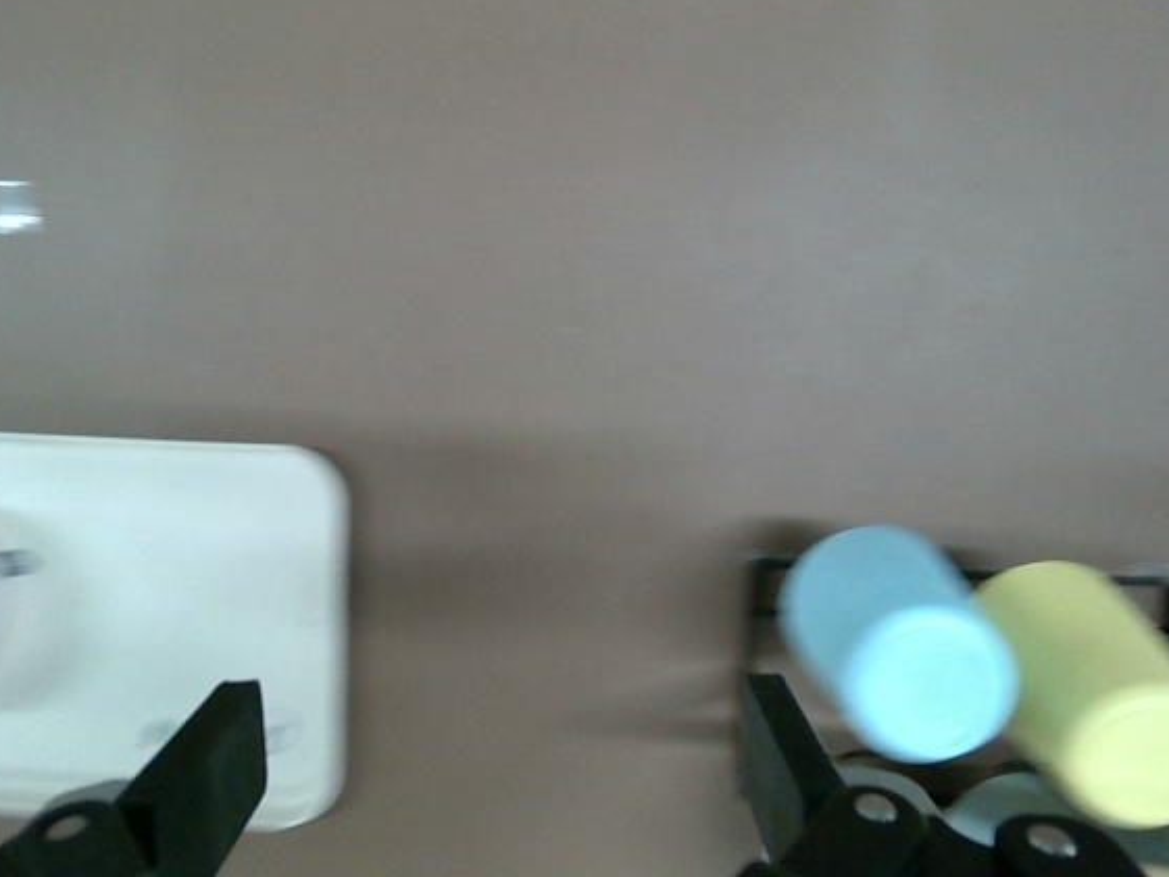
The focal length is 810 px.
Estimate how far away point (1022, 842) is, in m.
0.095
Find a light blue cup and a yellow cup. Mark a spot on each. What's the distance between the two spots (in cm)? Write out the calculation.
Light blue cup: pixel (882, 625), depth: about 28.7 cm
Yellow cup: pixel (1115, 719), depth: about 27.9 cm
Difference in the image plane: about 8.5 cm
Depth difference = 28.7 - 27.9 = 0.8 cm
Distance = sqrt(difference in the image plane^2 + depth difference^2) = sqrt(8.5^2 + 0.8^2) = 8.5 cm
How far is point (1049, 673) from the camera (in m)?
0.303
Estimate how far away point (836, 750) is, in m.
0.447
